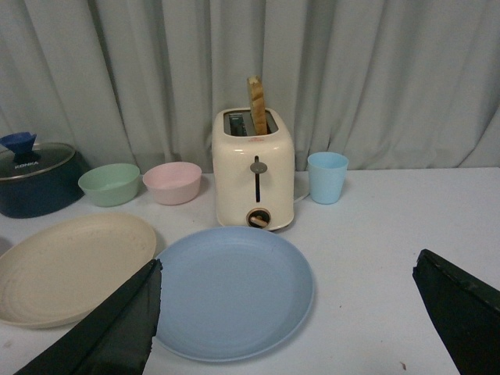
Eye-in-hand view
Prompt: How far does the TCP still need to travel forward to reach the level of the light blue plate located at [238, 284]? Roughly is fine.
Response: The remaining forward travel before the fingers are even with the light blue plate is 23 cm.

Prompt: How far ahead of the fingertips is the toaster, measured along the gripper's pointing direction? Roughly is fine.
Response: Ignoring sideways offset, the toaster is ahead of the fingertips along the approach axis by 33 cm.

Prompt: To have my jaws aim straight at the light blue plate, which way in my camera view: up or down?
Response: Per the wrist feed, pointing the jaws at the light blue plate needs a move down.

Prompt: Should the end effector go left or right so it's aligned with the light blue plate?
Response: Compared with the jaws, the light blue plate is off to the left.

